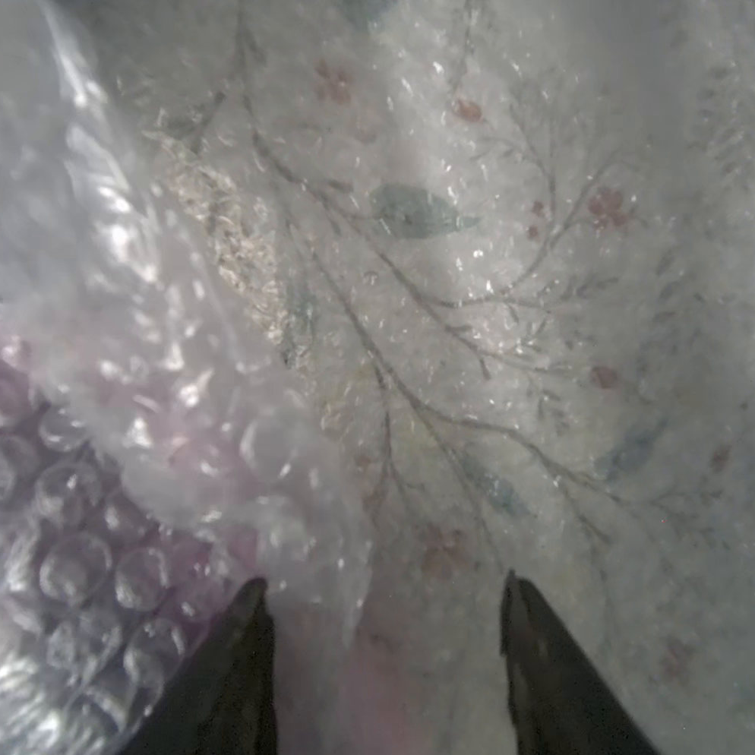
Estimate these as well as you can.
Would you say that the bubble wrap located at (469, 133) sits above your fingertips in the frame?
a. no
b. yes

b

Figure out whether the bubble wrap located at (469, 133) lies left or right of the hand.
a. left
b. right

b

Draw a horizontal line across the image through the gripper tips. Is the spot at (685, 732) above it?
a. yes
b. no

b

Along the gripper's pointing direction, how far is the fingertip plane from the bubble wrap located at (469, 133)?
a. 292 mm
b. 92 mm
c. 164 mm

b

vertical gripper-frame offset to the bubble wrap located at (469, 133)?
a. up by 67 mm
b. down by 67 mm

a

